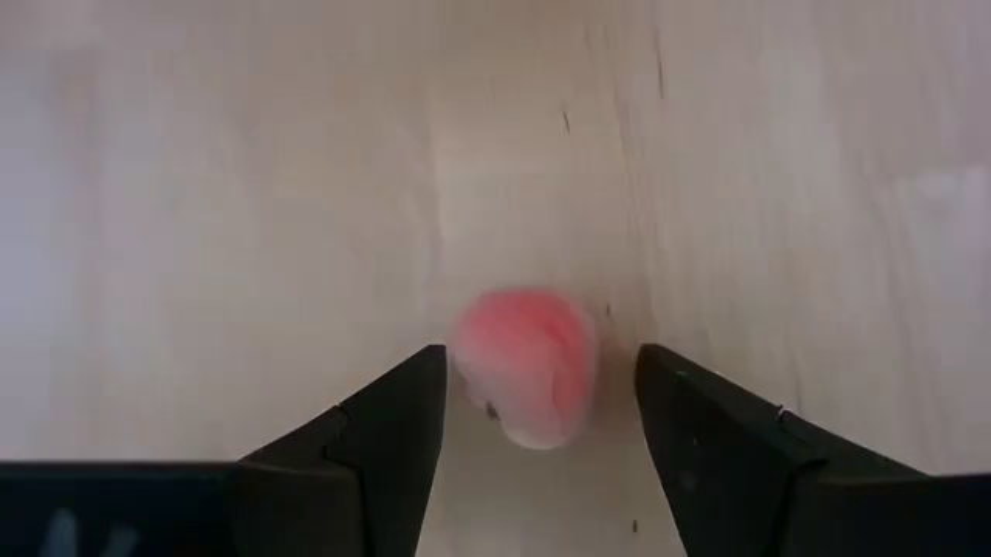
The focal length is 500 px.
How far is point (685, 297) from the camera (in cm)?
11.2
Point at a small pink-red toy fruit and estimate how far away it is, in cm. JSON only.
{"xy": [528, 369], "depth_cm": 9.7}
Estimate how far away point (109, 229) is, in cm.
13.5
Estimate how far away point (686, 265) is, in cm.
11.3
